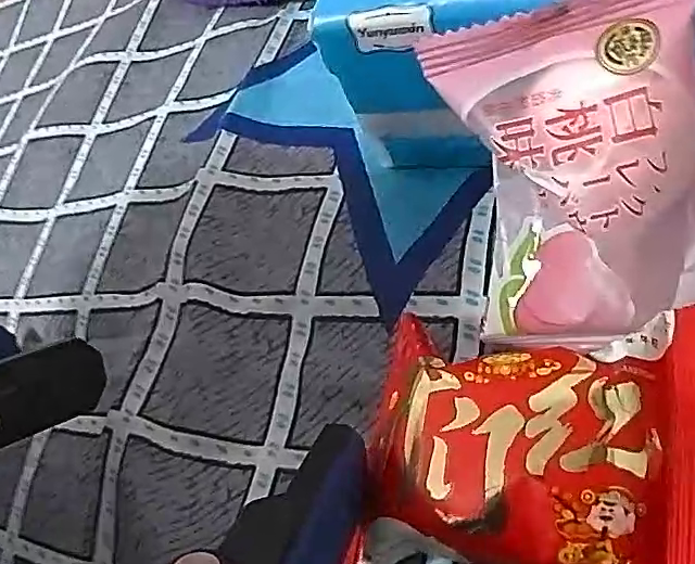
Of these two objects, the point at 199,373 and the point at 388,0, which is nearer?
the point at 388,0

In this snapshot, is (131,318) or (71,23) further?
(71,23)

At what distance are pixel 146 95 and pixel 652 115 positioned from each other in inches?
7.96

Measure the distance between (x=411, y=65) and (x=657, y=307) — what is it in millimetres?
71

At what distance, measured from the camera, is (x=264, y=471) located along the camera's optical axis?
0.14 m

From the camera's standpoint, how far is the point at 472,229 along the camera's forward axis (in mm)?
156

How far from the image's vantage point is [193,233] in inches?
7.57

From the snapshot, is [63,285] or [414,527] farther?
[63,285]

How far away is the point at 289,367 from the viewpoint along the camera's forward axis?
15.7 cm

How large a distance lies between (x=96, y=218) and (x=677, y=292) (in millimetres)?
185

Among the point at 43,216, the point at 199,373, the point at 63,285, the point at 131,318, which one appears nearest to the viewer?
the point at 199,373

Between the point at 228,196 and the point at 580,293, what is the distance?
0.11 meters

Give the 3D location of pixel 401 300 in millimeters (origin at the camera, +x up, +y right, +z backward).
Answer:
(-4, 12, -154)

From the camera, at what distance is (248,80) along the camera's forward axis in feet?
0.72

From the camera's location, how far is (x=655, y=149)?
100mm

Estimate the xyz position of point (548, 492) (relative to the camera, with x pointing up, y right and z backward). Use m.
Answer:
(-0.033, 0.030, -0.096)

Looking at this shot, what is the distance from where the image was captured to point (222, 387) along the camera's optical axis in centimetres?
16.1

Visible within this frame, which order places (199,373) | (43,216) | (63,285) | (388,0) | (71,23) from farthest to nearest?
(71,23) → (43,216) → (63,285) → (199,373) → (388,0)

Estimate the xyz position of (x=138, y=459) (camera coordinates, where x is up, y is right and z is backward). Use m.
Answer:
(-0.043, -0.054, -0.159)

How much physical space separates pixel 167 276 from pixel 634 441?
0.14m

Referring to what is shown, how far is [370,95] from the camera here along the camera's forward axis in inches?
5.90

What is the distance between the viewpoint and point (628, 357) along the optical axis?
0.11 metres
